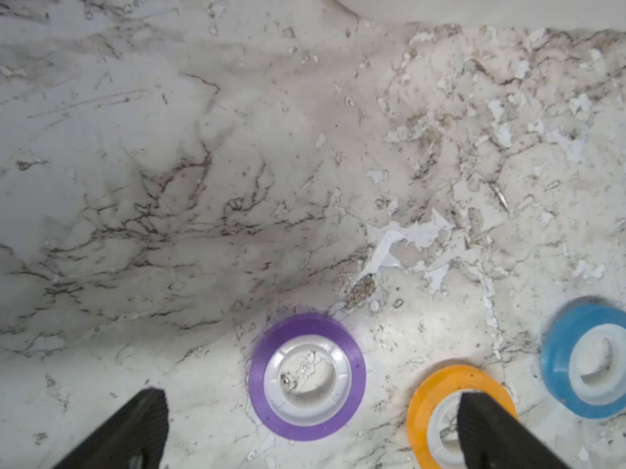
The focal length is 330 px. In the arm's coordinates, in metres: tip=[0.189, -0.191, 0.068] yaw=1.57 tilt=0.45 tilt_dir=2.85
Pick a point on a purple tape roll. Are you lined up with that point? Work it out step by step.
Purple tape roll: at (259, 379)
Going straight down, the gripper lands at: (294, 335)
Gap right in the image ≈ -0.016 m
Gap up in the image ≈ -0.019 m
Image right, in the arm's axes = (cos(yaw), sin(yaw)) = (cos(1.57), sin(1.57)) = (0.001, 1.000)
Image up, in the arm's axes = (-sin(yaw), cos(yaw)) = (-1.000, 0.001)
Move = gap right × image right + gap up × image up = -0.016 × (0.001, 1.000) + (-0.019) × (-1.000, 0.001) = (0.019, -0.016) m
Goal = tip + move = (0.189, -0.191) + (0.019, -0.016) = (0.208, -0.207) m
Length of the move = √(0.019² + (-0.016)²) = 0.025 m
Lined up (within 0.02 m)? 0.025 ≥ 0.02, so no
